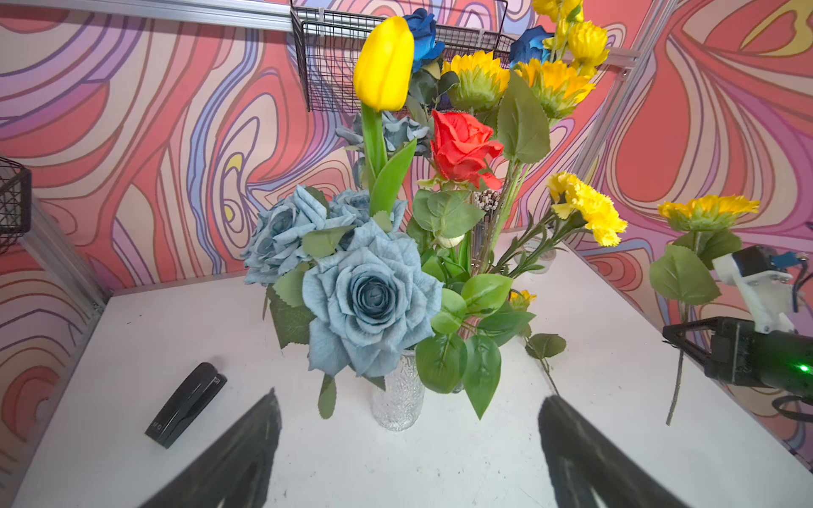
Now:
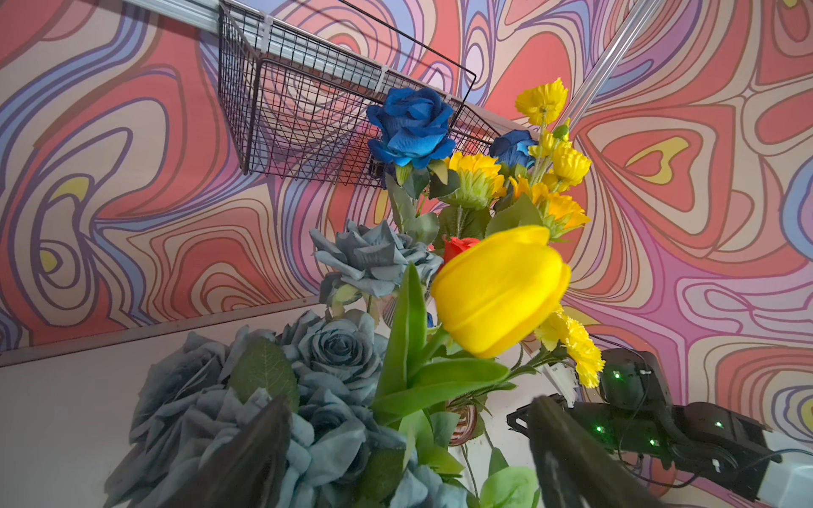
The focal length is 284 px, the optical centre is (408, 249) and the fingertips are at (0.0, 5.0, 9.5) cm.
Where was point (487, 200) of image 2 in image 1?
[494, 94]
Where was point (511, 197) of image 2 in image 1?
[511, 83]
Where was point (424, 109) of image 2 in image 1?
[415, 23]
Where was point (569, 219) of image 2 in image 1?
[567, 86]
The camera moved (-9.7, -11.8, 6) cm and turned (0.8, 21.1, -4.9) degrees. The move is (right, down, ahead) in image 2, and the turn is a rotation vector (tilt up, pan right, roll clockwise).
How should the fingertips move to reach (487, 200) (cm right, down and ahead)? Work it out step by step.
In image 1: (494, 94)
Lens distortion: small, but non-square pixels can throw off triangulation
Estimated depth: about 30.3 cm
Right of the camera: about 8.5 cm
Down from the camera: about -4.9 cm
From the fingertips = (right, down, depth) - fingertips = (8.5, -4.9, 30.3) - (0.0, 5.0, 9.5) = (8.5, -9.9, 20.8) cm
Between the fingers? no
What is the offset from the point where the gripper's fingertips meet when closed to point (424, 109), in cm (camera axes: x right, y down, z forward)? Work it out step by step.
In image 1: (415, 23)
Lens distortion: small
Without the rotation = (415, 23) rotated by (-0.8, -21.1, 4.9) degrees = (328, 16)
Shift in x = 328 - 424 = -96 px
Pixels from centre = 328 - 408 = -80 px
Depth = (focal length * move right - pixels from centre * move ahead) / shift = (284 * (-9.7) - (-80) * 6) / (-96) = (-2754.8 - (-480)) / (-96) = -2274.8 / (-96) = 23.7 cm
Right of the camera: about 1.4 cm
Down from the camera: about -10.9 cm
From the fingertips = (right, down, depth) - fingertips = (1.4, -10.9, 23.7) - (0.0, 5.0, 9.5) = (1.4, -15.9, 14.2) cm
Between the fingers? no
